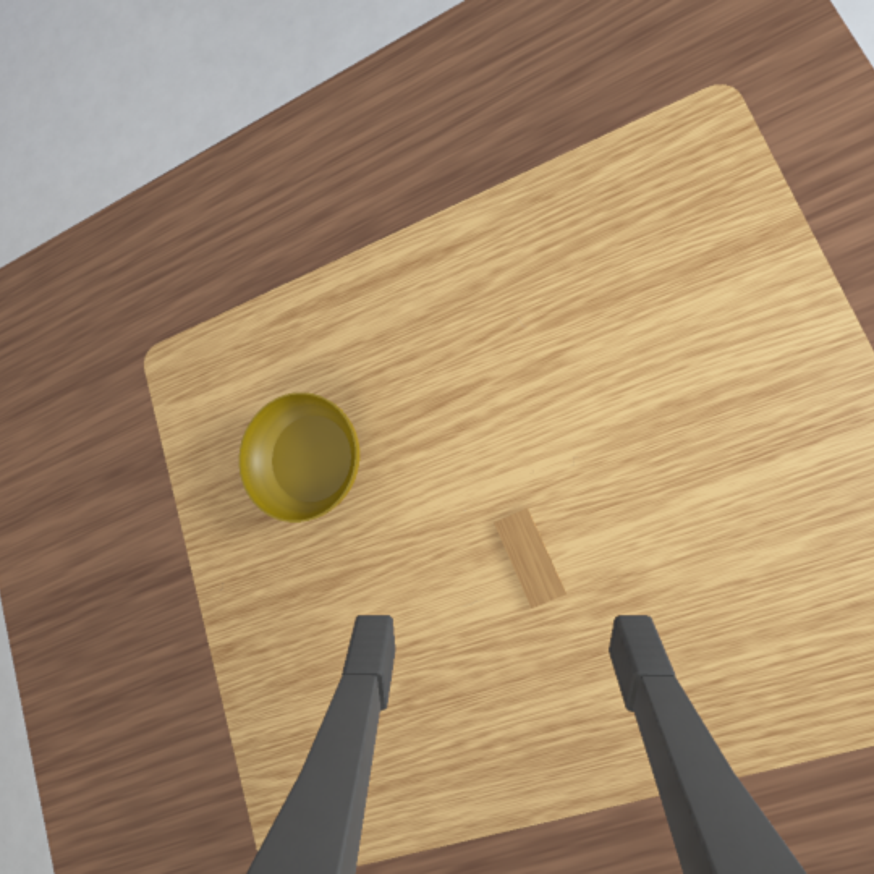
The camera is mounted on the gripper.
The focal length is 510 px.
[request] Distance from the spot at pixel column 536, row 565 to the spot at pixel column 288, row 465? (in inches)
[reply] ~7.7 inches.
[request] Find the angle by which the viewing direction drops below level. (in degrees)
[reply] ~73 degrees.
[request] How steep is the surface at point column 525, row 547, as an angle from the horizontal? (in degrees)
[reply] ~0 degrees.
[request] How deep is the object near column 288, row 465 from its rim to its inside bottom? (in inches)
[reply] ~0.8 inches.
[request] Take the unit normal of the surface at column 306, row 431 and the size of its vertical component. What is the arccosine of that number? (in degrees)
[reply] ~0 degrees.
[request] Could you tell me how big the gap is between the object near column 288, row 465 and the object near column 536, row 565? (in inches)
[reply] ~3.9 inches.
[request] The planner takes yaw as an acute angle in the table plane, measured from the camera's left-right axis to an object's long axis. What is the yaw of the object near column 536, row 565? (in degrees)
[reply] ~66 degrees.
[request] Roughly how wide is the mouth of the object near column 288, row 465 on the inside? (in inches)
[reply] ~3.5 inches.
